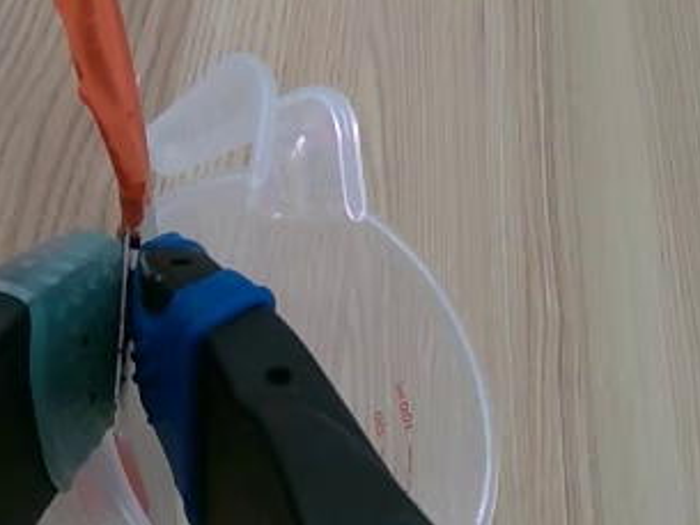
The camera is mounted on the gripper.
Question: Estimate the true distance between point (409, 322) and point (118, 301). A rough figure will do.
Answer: 9 cm

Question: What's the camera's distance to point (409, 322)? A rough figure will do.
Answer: 19 cm

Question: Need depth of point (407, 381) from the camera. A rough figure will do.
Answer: 19 cm

